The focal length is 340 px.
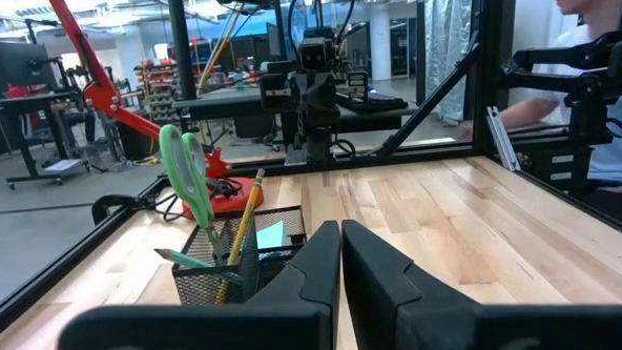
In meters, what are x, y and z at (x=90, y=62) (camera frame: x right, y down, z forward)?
(-0.348, -0.178, 0.531)

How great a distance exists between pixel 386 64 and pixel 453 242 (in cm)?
416.1

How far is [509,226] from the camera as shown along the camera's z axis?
467 mm

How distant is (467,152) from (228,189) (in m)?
0.521

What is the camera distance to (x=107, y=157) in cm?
367.9

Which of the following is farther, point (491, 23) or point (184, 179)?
point (491, 23)

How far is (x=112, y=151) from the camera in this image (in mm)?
3488

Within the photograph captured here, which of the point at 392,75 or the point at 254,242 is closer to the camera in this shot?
the point at 254,242

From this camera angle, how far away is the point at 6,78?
10.650ft

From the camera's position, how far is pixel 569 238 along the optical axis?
428mm

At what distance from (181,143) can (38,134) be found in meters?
4.281

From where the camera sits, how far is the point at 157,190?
2.296 feet

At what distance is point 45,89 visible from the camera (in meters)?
3.441

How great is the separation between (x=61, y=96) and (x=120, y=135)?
0.613m

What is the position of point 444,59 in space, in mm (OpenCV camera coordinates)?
(1457, -1258, 3700)

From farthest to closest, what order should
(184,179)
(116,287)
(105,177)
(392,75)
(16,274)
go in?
(392,75) > (105,177) > (16,274) > (116,287) > (184,179)

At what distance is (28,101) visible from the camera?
3.161 metres
